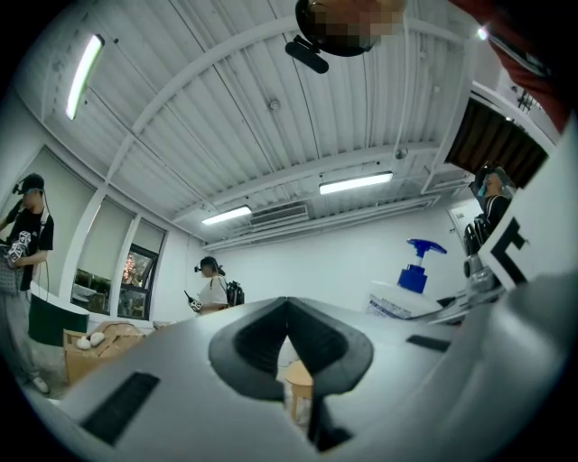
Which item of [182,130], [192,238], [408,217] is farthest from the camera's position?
[192,238]

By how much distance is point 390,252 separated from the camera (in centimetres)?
246.1

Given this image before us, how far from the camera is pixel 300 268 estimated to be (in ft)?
9.674

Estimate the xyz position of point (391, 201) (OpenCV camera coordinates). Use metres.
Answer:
(2.463, -0.691, 2.777)

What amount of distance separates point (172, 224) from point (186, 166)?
6.290 ft

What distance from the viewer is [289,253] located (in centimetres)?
319.0

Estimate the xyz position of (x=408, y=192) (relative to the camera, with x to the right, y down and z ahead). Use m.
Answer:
(2.796, -0.884, 2.510)

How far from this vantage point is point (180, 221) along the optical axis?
9.236 ft

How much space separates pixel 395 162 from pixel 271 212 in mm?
2557

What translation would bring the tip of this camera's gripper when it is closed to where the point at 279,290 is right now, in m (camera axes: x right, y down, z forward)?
(-0.213, 1.276, 2.760)

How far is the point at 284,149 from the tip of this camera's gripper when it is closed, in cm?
198.7

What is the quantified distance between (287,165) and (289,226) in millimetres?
1351

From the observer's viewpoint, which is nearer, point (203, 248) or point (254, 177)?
point (254, 177)

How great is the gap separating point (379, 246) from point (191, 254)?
4.615m

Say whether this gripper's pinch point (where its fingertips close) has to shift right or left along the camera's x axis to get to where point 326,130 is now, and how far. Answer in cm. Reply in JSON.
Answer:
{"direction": "right", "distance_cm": 47.7}

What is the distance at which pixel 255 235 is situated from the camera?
313.2 cm

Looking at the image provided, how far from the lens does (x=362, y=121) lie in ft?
4.417

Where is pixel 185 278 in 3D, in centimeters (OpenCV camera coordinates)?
(-257.5, 120.2, 281.9)

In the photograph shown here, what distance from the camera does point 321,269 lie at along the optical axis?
9.159 feet

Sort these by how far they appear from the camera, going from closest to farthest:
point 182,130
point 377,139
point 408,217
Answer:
1. point 182,130
2. point 377,139
3. point 408,217

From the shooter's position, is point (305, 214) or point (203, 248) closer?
point (305, 214)

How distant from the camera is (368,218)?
2.798 meters

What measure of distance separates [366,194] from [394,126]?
145.7 centimetres

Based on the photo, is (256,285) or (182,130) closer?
(182,130)

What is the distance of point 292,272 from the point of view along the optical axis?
295.9cm

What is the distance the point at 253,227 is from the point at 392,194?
3314mm

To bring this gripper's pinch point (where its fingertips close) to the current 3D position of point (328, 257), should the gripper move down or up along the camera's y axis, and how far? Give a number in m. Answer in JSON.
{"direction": "down", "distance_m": 0.540}
